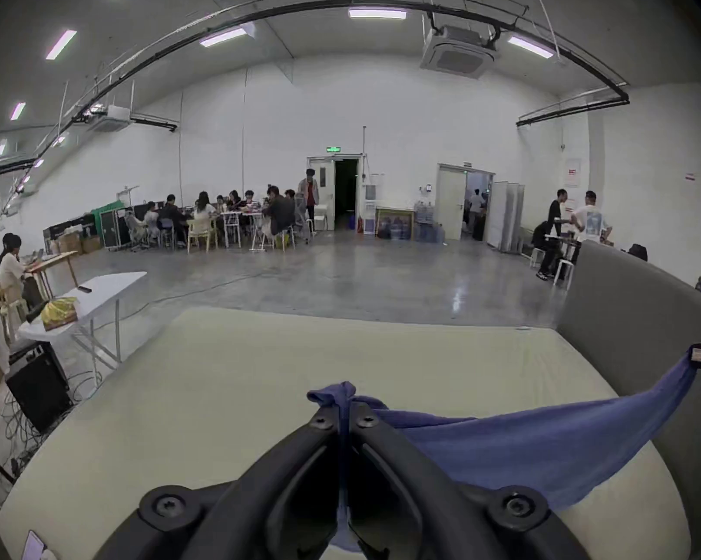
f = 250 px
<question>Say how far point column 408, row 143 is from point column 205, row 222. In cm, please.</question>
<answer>Approximately 531 cm.</answer>
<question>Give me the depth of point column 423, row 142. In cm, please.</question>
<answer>Around 584 cm.</answer>
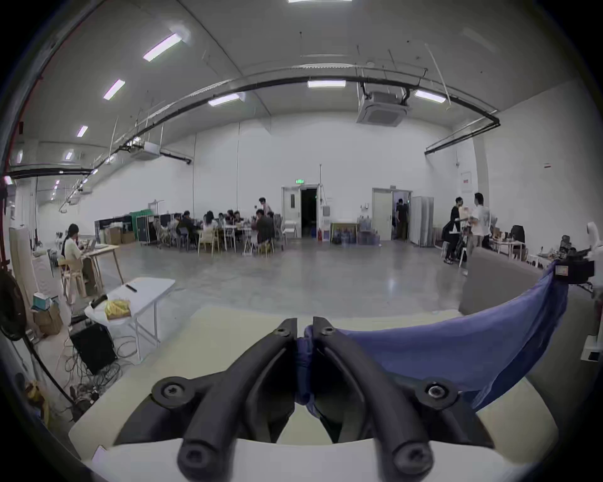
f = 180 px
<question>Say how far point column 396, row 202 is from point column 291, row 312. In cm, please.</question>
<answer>Approximately 660 cm.</answer>
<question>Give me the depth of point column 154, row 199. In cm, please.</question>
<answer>Around 752 cm.</answer>
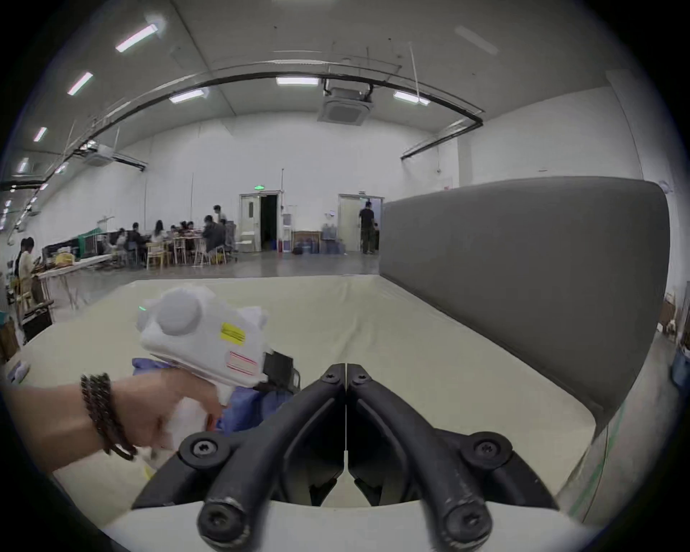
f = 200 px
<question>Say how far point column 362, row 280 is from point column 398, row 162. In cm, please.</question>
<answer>Approximately 755 cm.</answer>
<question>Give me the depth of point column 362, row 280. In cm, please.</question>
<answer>Around 128 cm.</answer>
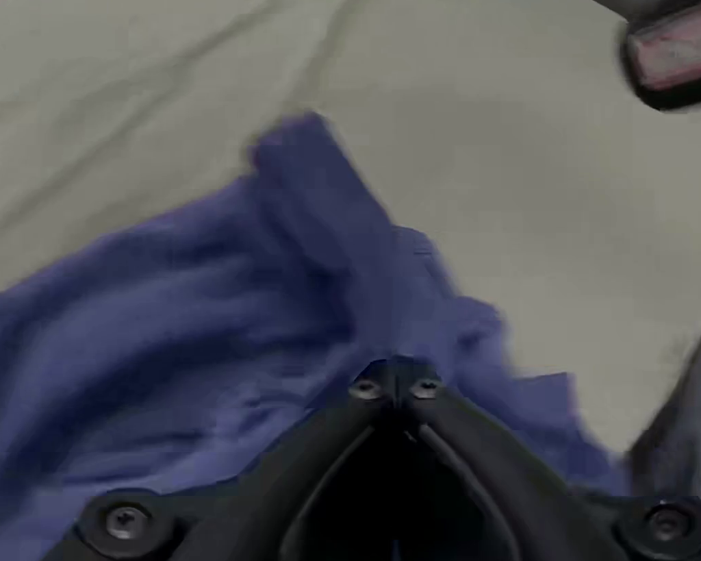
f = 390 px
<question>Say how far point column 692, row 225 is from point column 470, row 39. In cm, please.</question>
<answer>Approximately 29 cm.</answer>
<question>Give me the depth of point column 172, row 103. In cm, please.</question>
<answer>Around 25 cm.</answer>
